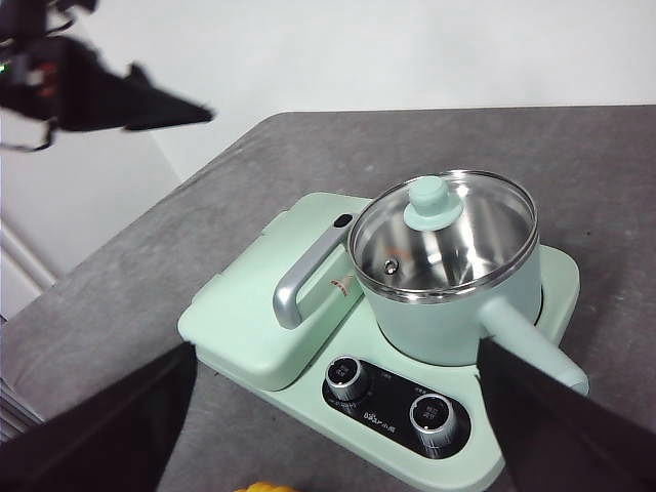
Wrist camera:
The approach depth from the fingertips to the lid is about 0.240 m.
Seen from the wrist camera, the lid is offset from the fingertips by 0.088 m to the right.
